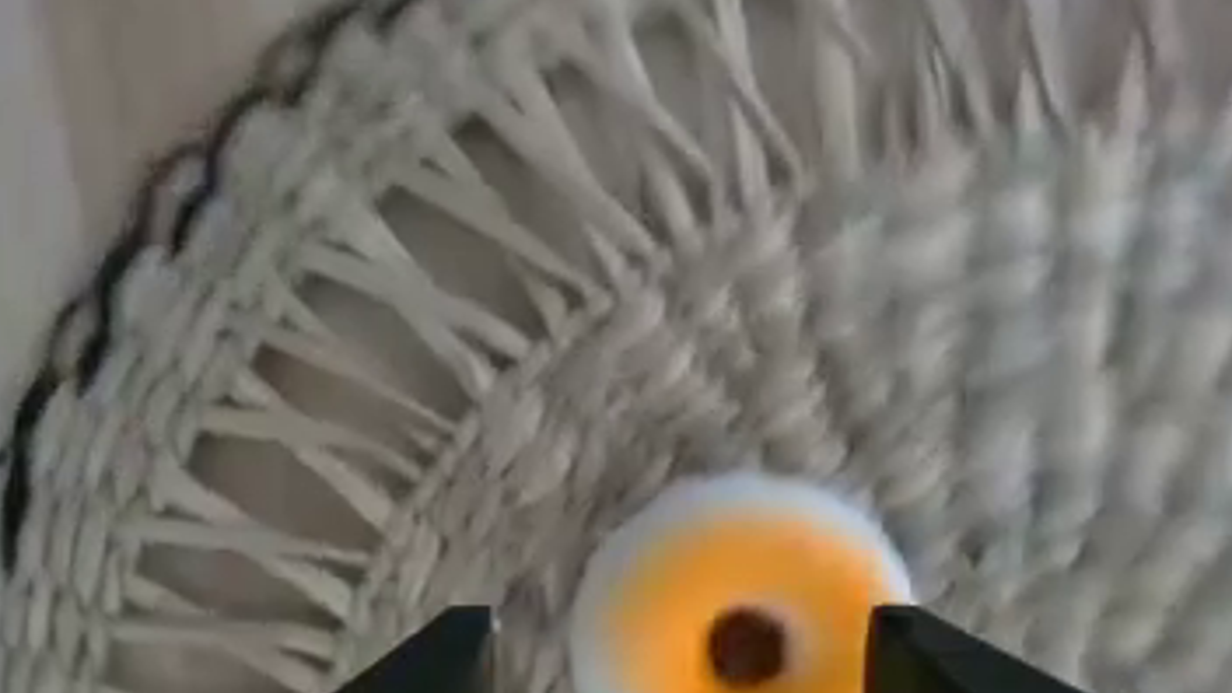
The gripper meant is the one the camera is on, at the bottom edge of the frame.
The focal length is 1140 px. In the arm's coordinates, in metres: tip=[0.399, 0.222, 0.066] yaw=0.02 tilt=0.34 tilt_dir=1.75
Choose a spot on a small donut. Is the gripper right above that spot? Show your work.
Small donut: at (736, 582)
Going straight down, the gripper lands at: (693, 599)
Error right in the picture: about 0.006 m
Error up in the picture: about 0.002 m
Picture right, in the arm's axes = (cos(yaw), sin(yaw)) = (cos(0.02), sin(0.02)) = (1.000, 0.020)
Picture up, in the arm's axes = (-sin(yaw), cos(yaw)) = (-0.020, 1.000)
Move = error right * picture right + error up * picture up = 0.006 * (1.000, 0.020) + 0.002 * (-0.020, 1.000) = (0.006, 0.002) m
New position = tip + move = (0.399, 0.222) + (0.006, 0.002) = (0.405, 0.224) m
Length of the move = sqrt(0.006^2 + 0.002^2) = 0.006 m
Lined up (within 0.02 m)? 0.006 < 0.02, so yes
